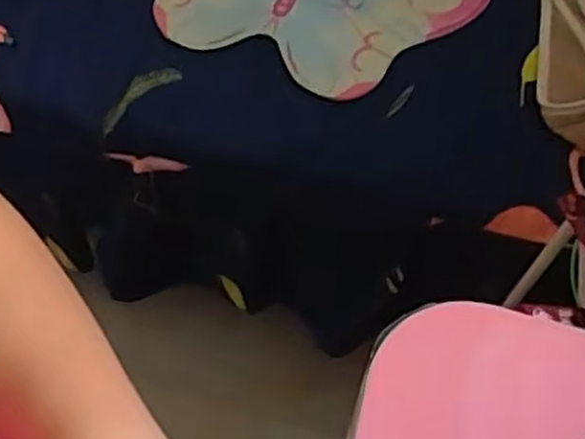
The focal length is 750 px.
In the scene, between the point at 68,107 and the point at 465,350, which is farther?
the point at 68,107

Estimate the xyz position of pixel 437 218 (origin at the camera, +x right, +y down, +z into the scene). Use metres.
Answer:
(0.137, -0.003, 0.730)

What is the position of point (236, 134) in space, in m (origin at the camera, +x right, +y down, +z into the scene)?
(-0.057, -0.085, 0.737)

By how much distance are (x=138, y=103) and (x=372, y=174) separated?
0.804ft

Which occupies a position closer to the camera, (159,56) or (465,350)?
(465,350)

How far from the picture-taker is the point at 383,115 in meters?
0.72

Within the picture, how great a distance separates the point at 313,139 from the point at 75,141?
0.829 feet

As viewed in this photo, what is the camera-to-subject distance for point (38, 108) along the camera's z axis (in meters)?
0.77

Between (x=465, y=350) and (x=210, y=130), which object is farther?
(x=210, y=130)

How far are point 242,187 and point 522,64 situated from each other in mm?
301

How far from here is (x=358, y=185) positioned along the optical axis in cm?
73.4

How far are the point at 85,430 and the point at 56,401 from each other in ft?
0.06

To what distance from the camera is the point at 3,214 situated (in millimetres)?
350

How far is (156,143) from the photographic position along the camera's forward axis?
753mm

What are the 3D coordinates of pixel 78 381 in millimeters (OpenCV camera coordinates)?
(-88, 66, 305)

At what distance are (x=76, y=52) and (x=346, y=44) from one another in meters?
0.28

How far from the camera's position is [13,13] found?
779mm

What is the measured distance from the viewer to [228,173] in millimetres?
755

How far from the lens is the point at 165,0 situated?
0.77m

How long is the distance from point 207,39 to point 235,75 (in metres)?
0.05

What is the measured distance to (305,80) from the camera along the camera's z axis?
0.73m
